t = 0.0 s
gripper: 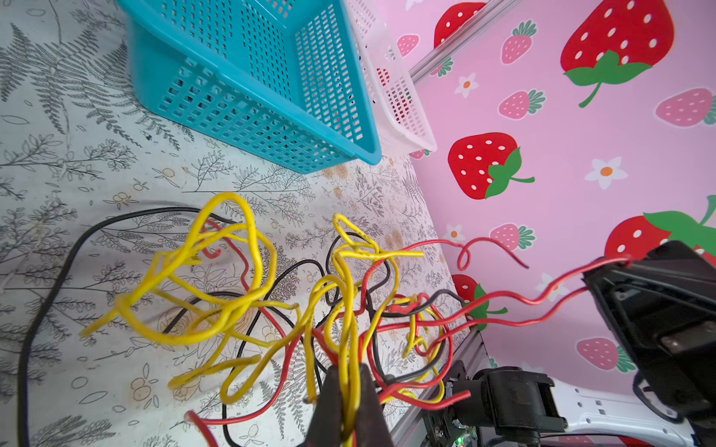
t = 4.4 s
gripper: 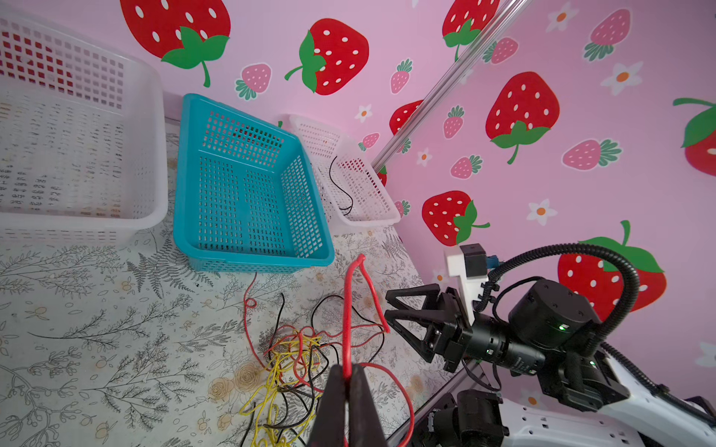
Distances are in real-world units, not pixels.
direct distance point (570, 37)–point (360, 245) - 70.5 centimetres
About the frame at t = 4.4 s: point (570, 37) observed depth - 60.8 centimetres
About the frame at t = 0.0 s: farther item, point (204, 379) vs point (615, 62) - point (615, 62)
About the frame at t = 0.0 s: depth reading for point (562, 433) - 34.6 centimetres
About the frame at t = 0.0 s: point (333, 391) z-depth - 7.6 centimetres
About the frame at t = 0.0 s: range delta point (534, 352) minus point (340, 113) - 27.1 centimetres
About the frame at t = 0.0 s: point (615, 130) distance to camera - 53.1 centimetres
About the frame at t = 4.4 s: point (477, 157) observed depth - 76.2 centimetres
